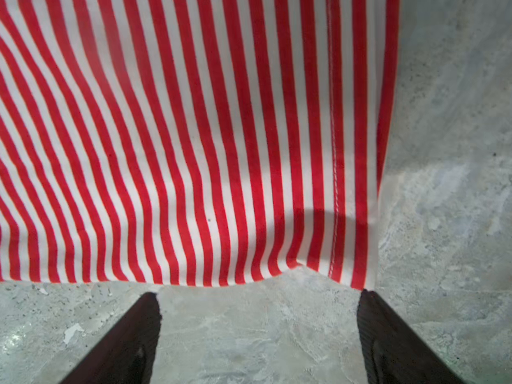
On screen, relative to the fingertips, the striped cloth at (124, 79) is higher.
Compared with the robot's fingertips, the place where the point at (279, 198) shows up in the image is higher.
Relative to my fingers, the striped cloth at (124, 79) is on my left.
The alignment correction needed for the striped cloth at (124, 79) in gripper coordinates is 0.054 m left and 0.061 m up.
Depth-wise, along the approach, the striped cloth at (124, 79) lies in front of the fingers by 0.054 m.
